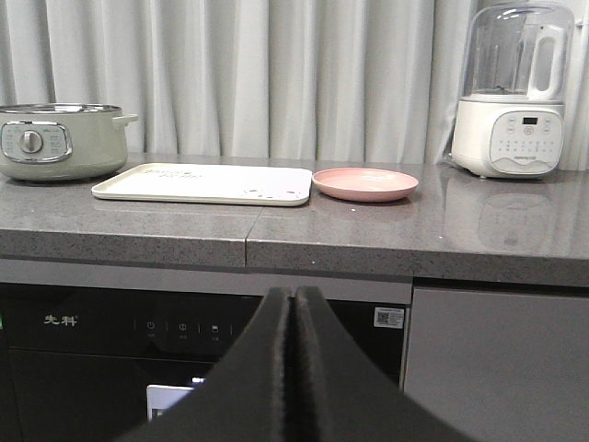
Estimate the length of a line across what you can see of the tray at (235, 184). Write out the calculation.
Physical span ≈ 38.0 cm
Opposite edges: (107, 179), (309, 187)
Span in pixels = √((309 − 107)² + (187 − 179)²) = 202 px
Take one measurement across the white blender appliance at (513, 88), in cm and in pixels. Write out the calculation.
Physical span ≈ 22.1 cm
Opposite edges: (463, 84), (562, 93)
Span in pixels = √((562 − 463)² + (93 − 84)²) = 99 px
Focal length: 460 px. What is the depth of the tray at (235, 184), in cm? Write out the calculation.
Depth = focal length × physical span ÷ span in pixels = 460 × 38.0 ÷ 202 = 86.5 cm
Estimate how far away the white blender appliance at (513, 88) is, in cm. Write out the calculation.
Depth = focal length × physical span ÷ span in pixels = 460 × 22.1 ÷ 99 = 102.7 cm
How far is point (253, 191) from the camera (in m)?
0.849
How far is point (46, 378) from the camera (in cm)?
72.0
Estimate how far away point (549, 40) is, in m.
0.953
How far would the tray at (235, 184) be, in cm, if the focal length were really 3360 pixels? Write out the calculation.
Depth = focal length × physical span ÷ span in pixels = 3360 × 38.0 ÷ 202 = 632.1 cm
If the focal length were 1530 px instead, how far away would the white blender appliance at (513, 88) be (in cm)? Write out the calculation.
Depth = focal length × physical span ÷ span in pixels = 1530 × 22.1 ÷ 99 = 341.5 cm
